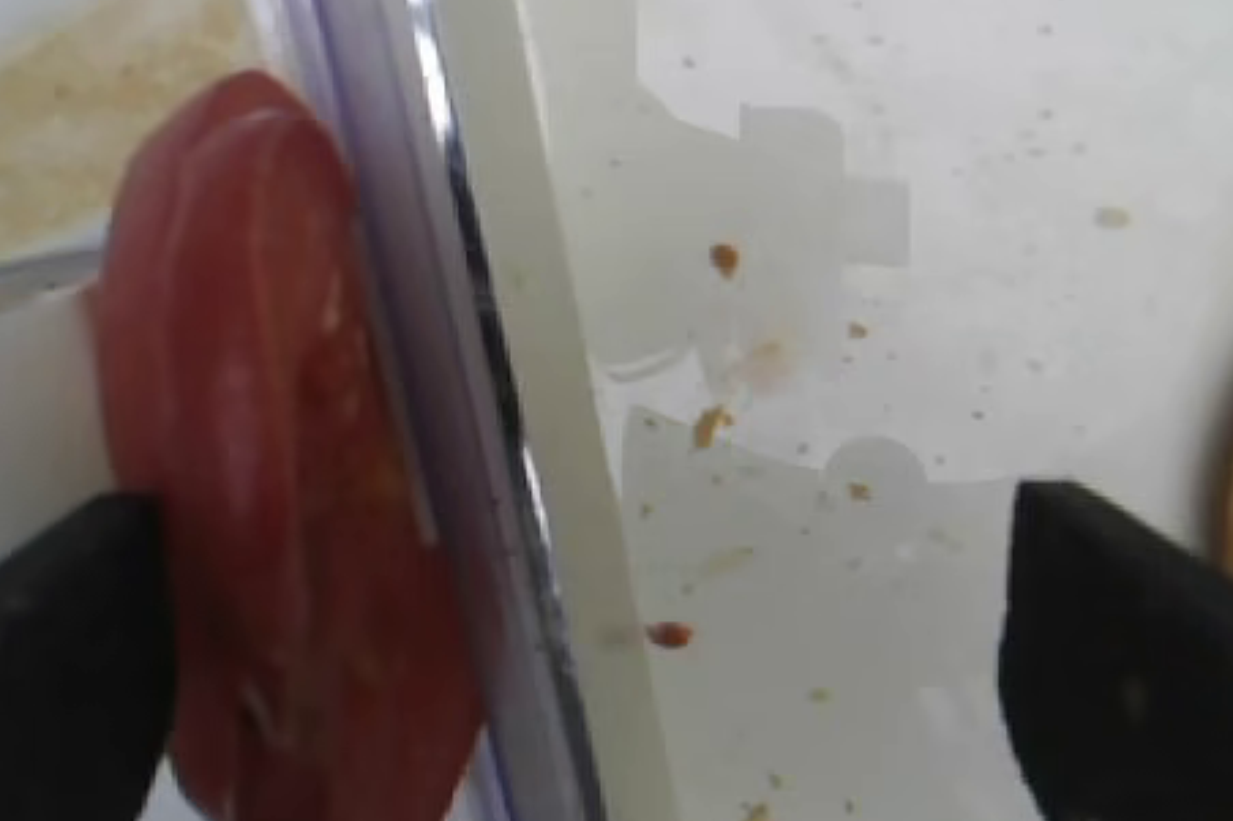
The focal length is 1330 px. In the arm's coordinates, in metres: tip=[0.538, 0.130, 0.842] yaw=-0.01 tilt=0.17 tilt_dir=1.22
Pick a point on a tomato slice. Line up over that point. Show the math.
Tomato slice: pixel (325, 726)
Going straight down, the gripper lands at: (559, 387)
Offset right in the image ≈ -0.025 m
Offset up in the image ≈ -0.016 m
Image right, in the arm's axes = (cos(yaw), sin(yaw)) = (cos(-0.01), sin(-0.01)) = (1.000, -0.010)
Image up, in the arm's axes = (-sin(yaw), cos(yaw)) = (0.010, 1.000)
Move = offset right * image right + offset up * image up = -0.025 * (1.000, -0.010) + (-0.016) * (0.010, 1.000) = (-0.025, -0.016) m
Target = tip + move = (0.538, 0.130) + (-0.025, -0.016) = (0.513, 0.114) m
Distance to move = sqrt((-0.025)^2 + (-0.016)^2) = 0.030 m
Already lined up (within 0.02 m)? 0.030 >= 0.02, so no
